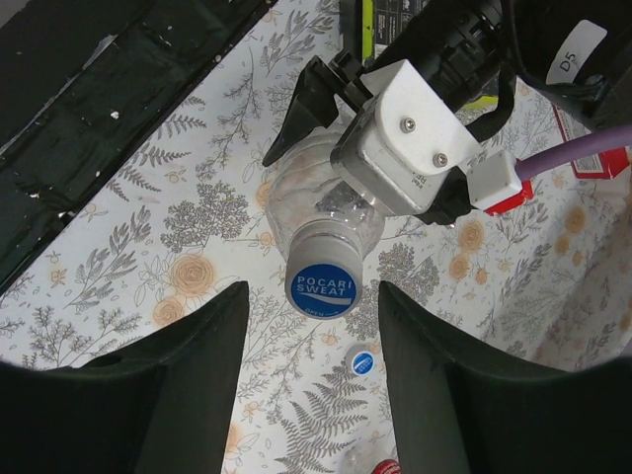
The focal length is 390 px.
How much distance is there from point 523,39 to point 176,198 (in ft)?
0.95

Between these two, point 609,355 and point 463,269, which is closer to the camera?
point 463,269

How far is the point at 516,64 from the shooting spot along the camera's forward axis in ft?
0.61

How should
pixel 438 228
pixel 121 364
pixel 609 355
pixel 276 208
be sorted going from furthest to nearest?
pixel 609 355 > pixel 438 228 > pixel 276 208 > pixel 121 364

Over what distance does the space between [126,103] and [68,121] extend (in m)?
0.05

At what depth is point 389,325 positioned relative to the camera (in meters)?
0.12

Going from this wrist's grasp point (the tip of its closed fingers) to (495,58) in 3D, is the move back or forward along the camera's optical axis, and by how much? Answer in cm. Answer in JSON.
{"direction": "forward", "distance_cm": 4.7}

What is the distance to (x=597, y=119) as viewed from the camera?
0.17m

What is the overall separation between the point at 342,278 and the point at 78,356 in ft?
1.02

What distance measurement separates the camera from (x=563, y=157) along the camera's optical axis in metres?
0.13

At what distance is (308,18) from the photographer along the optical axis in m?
0.37

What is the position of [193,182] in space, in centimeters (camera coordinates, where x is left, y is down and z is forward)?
(11.3, -5.4, 35.5)

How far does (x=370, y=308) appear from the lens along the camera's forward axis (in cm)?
43.7

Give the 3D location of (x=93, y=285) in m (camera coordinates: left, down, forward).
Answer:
(0.196, 0.039, 0.338)

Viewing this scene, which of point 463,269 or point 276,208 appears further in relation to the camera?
point 463,269

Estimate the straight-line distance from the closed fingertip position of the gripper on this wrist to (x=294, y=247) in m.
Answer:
0.02

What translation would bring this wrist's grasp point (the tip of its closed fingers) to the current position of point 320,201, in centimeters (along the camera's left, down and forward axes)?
(-0.3, -3.6, 1.8)

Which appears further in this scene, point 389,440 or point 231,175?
point 389,440

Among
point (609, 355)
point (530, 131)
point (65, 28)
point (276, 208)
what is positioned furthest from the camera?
point (609, 355)

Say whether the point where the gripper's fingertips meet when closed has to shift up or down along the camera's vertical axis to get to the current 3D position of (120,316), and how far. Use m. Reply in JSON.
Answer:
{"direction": "down", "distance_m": 0.049}

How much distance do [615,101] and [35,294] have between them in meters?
0.41

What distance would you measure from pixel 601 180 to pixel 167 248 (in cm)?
54.7

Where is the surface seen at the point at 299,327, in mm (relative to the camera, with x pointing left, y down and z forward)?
(18, 91, 410)

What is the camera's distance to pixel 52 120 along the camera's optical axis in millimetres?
314

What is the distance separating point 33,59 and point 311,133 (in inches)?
9.92

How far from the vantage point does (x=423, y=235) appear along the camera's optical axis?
44.9 centimetres

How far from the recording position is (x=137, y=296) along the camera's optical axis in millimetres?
351
